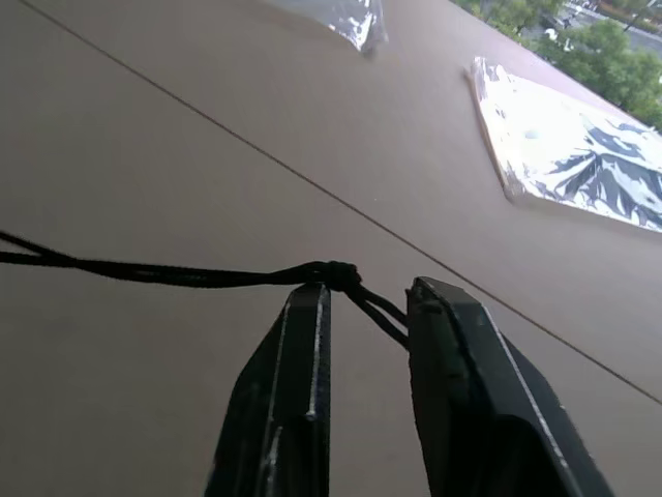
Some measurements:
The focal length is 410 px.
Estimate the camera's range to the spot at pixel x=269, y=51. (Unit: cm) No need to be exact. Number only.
30

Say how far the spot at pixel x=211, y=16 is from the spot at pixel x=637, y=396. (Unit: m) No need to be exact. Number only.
0.37

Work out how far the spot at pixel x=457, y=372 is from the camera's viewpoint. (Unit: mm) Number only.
64

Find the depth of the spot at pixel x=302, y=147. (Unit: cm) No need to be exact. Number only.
25

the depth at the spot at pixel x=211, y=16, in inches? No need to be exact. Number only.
12

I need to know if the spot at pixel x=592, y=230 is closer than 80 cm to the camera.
yes

